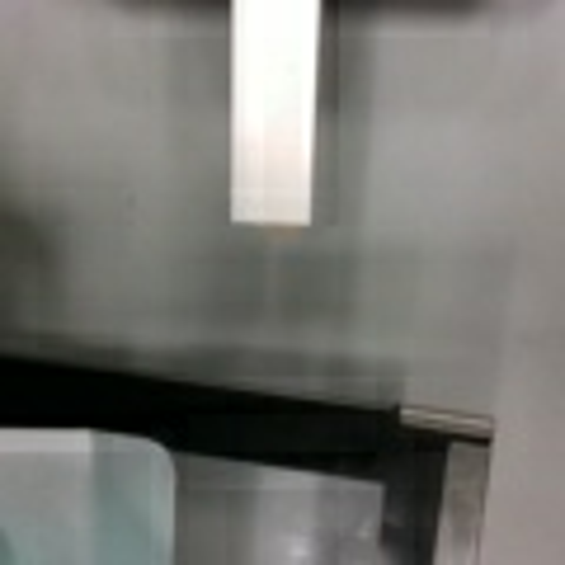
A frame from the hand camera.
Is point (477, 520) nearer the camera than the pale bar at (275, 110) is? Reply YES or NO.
NO

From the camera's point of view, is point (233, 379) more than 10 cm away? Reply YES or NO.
YES

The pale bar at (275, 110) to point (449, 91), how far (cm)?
8.9 cm

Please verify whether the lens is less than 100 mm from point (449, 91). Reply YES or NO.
NO

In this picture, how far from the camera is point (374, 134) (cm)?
24.2 cm

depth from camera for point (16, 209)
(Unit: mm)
250 mm

